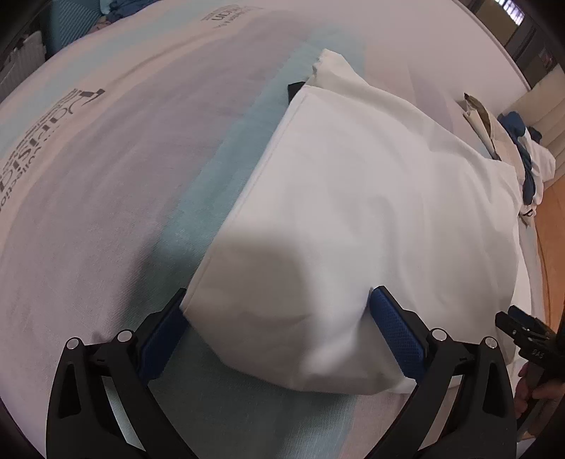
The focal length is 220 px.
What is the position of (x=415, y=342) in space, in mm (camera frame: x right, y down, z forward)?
(49, 41, 61)

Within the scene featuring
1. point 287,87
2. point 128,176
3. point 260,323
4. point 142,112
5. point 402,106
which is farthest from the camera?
point 287,87

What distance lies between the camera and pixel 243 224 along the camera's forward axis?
0.09m

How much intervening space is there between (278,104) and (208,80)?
0.263 feet

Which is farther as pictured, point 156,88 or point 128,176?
point 156,88

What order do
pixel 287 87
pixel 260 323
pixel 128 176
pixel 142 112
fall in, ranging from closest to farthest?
pixel 260 323 → pixel 128 176 → pixel 142 112 → pixel 287 87

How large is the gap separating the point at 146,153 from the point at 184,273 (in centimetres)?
8.5

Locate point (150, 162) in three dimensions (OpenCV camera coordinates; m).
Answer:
(-0.083, -0.044, 0.113)

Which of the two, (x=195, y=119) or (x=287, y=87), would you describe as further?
(x=287, y=87)

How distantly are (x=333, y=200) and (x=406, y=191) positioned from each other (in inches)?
2.49

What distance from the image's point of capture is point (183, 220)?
0.11 meters

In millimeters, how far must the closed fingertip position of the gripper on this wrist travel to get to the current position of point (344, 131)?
113

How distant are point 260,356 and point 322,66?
240 millimetres

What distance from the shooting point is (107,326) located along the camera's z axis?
0.07m

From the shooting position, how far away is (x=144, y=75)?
0.16 meters

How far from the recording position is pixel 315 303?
89 mm

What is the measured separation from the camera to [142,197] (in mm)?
103

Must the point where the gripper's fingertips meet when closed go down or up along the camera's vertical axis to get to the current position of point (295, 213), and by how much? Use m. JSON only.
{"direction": "up", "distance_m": 0.043}

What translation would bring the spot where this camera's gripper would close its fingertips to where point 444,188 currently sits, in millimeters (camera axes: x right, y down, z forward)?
(143, -73, 18)

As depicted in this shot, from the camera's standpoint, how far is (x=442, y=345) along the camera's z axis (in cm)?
5.3

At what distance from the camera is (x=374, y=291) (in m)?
0.10

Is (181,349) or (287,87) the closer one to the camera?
(181,349)

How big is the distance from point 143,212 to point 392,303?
0.442 feet

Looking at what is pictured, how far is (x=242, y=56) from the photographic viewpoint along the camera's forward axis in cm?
22.4

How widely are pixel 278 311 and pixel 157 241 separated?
0.225 ft

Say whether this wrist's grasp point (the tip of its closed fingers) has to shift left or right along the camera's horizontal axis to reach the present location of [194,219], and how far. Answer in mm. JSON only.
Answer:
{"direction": "left", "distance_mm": 46}

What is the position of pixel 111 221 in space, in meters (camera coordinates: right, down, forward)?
(-0.094, -0.006, 0.092)
